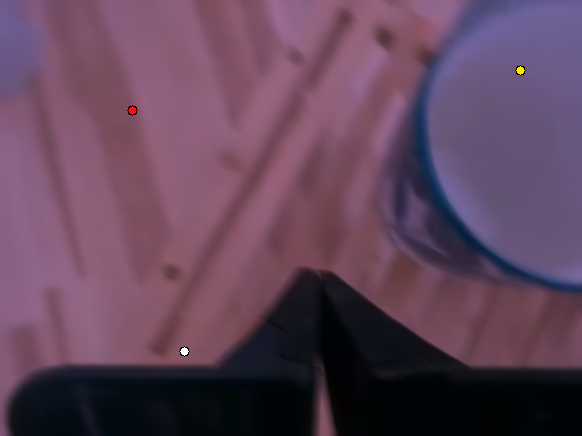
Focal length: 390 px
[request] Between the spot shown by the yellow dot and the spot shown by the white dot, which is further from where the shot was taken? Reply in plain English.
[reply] Between the spot shown by the white dot and the spot shown by the yellow dot, the one lying at greater depth is the spot shown by the white dot.
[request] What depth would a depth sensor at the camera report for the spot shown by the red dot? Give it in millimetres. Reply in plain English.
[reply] As far as I can tell, the spot shown by the red dot is 419 mm from the camera.
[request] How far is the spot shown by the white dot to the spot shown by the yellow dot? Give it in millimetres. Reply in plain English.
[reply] Measured point to point, the spot shown by the white dot and the spot shown by the yellow dot are 192 mm apart.
